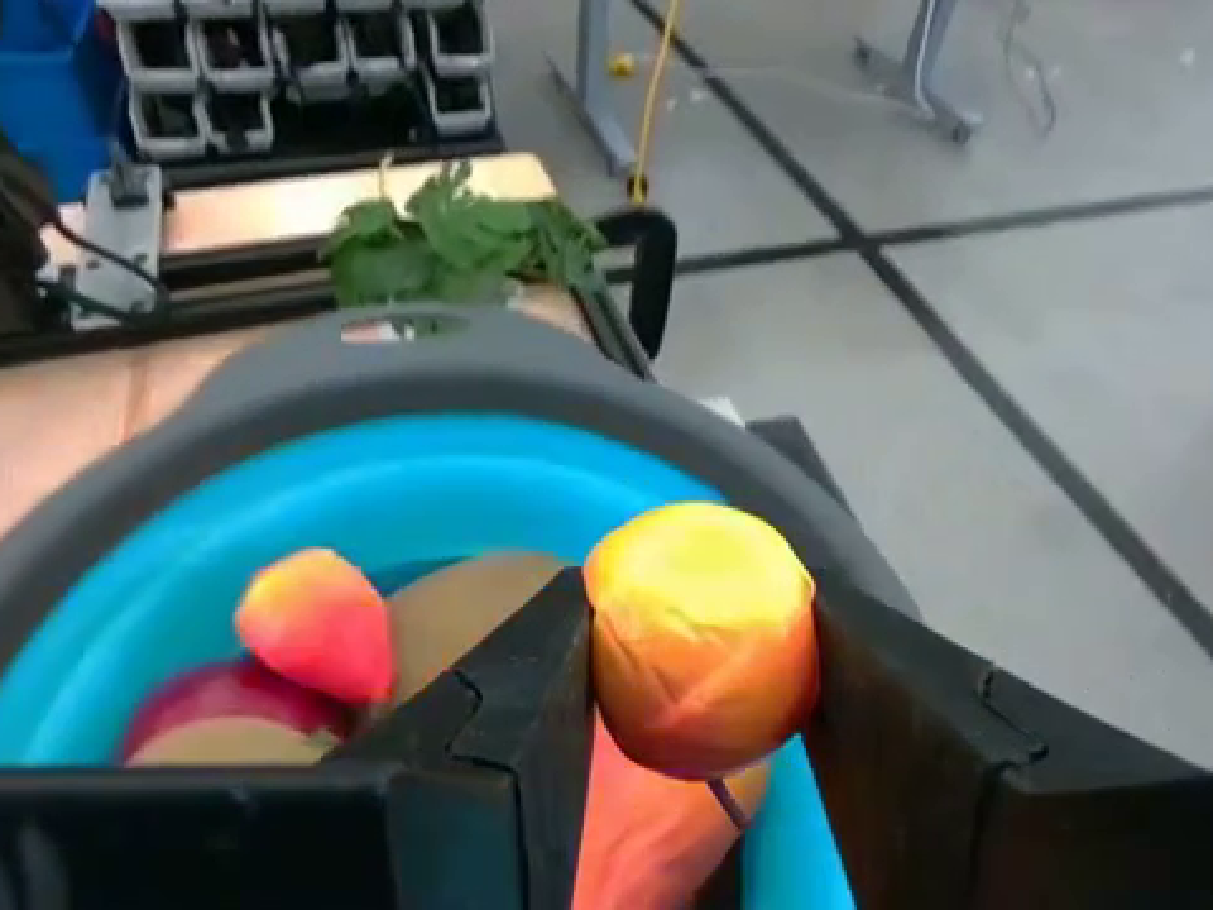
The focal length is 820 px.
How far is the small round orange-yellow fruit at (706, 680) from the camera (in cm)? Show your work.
Physical size: about 3.0 cm
Endpoints: (692, 505), (714, 777)
Apparent size = sqrt((714 - 692)^2 + (777 - 505)^2) = 273 px
Distance = focal length * physical size / apparent size = 820 * 3.0 / 273 = 9.0 cm
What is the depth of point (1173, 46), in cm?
337.4
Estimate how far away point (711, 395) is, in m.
1.797
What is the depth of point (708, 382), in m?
1.828
